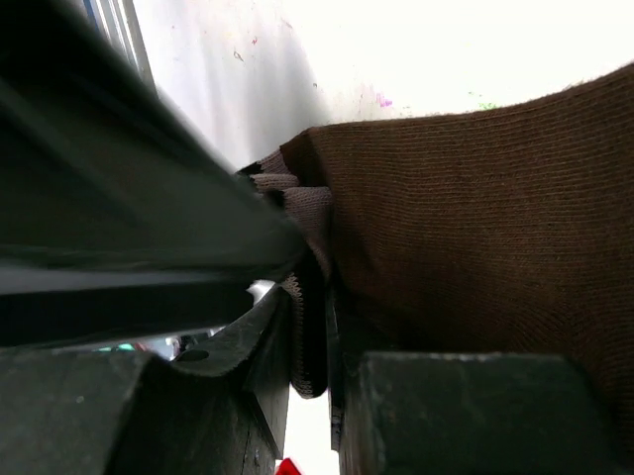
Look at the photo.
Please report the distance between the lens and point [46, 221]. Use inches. Looks like 3in.
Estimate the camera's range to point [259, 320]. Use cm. 10cm.
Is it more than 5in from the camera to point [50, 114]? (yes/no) no
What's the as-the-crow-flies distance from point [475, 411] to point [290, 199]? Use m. Best guess: 0.10m.
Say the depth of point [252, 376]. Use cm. About 7cm.
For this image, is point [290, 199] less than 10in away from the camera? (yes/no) yes
